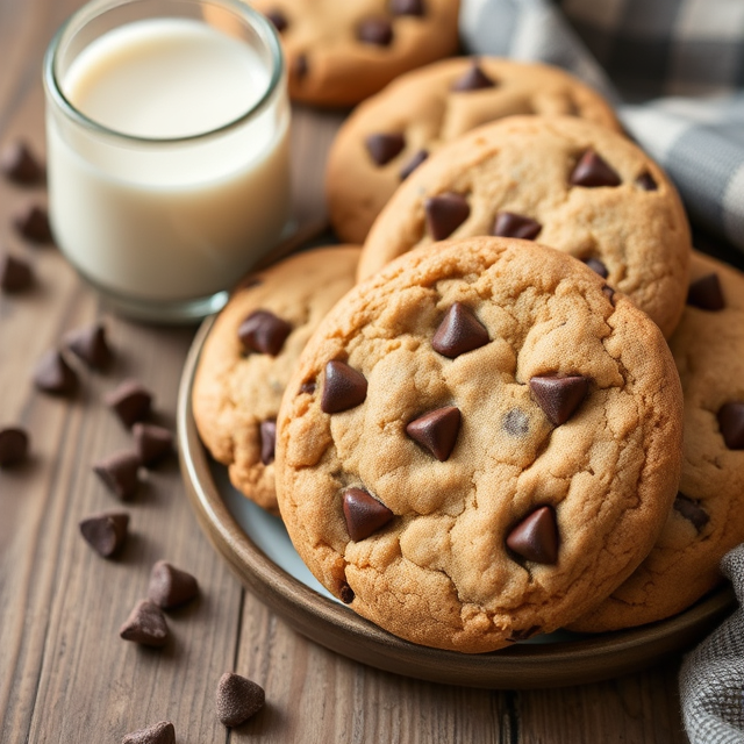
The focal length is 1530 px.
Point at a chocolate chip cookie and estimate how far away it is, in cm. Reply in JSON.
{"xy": [478, 443], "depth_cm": 30.9}
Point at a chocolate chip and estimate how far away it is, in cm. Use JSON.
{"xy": [459, 333], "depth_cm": 31.2}
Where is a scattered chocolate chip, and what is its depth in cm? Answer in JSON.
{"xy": [237, 699], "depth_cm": 32.5}
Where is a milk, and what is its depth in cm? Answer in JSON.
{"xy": [167, 162], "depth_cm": 35.6}
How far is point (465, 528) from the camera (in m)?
0.305
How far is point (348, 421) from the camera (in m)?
0.315
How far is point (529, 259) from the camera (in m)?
0.317
